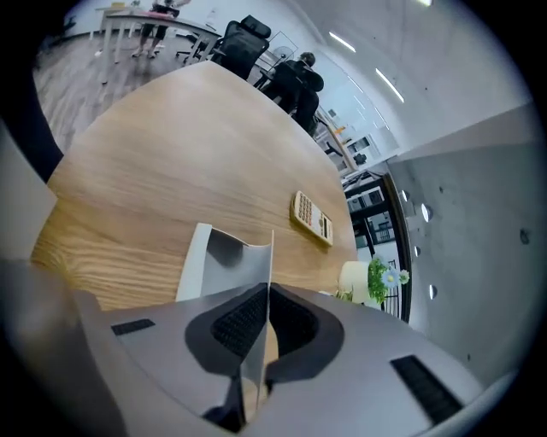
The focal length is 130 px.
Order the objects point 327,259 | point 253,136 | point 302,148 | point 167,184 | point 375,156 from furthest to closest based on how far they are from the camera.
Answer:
point 375,156, point 302,148, point 327,259, point 253,136, point 167,184

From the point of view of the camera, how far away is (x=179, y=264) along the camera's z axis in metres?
0.108

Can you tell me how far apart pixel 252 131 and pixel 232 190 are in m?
0.173

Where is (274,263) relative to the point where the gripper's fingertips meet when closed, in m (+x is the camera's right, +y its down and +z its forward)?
(0.014, 0.013, 0.082)

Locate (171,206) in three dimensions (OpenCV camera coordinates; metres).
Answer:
(-0.105, -0.013, 0.117)

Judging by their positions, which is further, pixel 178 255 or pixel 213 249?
pixel 213 249

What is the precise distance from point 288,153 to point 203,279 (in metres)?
0.340

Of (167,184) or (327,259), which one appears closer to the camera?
(167,184)

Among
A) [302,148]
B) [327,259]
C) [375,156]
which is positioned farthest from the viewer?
[375,156]

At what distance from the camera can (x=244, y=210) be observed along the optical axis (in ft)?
0.586

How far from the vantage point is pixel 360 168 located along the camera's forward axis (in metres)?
3.934

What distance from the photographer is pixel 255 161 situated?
224 millimetres

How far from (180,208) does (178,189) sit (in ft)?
0.079

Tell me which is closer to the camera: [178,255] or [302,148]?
[178,255]

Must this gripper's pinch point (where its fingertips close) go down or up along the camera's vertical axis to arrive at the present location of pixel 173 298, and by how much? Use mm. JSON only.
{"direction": "down", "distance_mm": 22}

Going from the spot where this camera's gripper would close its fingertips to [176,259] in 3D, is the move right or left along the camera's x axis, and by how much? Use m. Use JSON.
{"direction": "left", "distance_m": 0.085}

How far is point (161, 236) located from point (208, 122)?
197mm

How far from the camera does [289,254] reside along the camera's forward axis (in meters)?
0.213

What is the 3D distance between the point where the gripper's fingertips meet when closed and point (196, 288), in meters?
0.078

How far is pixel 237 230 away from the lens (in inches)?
6.40

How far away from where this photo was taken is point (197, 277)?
0.121 meters

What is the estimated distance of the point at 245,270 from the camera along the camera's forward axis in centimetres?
14.8

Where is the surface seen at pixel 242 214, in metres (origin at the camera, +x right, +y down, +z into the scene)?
(-0.039, -0.007, 0.175)

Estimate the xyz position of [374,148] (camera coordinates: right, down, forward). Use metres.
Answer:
(3.533, -2.398, 3.338)

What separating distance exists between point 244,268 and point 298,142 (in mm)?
437

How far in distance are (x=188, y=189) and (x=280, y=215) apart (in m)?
0.149

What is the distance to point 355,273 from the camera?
28.8 cm
